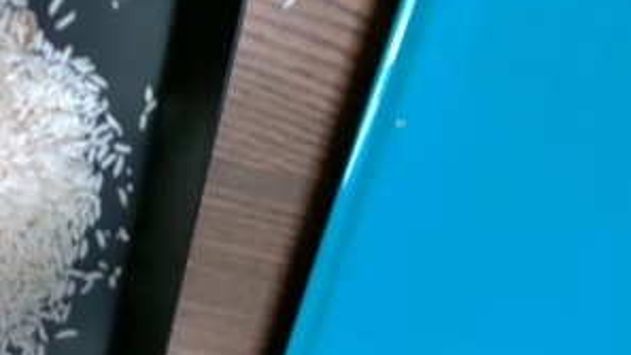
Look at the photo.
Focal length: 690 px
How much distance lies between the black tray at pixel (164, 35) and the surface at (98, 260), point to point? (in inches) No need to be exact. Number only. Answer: 3
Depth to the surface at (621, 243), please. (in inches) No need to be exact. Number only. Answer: 12
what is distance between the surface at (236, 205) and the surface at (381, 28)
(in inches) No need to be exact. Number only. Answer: 3
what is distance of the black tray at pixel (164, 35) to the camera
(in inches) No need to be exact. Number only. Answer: 8
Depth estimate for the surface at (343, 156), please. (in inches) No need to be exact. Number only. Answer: 10
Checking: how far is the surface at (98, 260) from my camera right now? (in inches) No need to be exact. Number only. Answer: 8
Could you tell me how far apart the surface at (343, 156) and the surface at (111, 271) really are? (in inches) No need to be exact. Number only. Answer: 3
